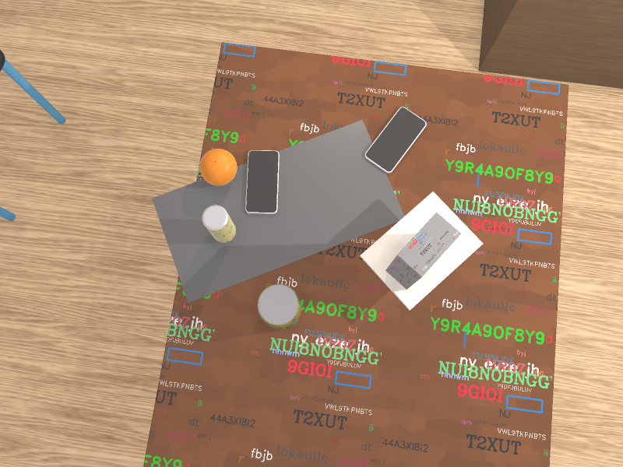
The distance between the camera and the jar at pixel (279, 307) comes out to 1.2 meters.
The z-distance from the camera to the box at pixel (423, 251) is 1.1 meters.
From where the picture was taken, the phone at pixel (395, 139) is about 1.4 meters away.
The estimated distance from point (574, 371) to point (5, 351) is 1.8 meters.
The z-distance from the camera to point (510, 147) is 1.4 meters.
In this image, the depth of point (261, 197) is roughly 1.4 meters.
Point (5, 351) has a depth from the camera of 2.0 meters.
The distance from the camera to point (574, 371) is 2.0 meters.
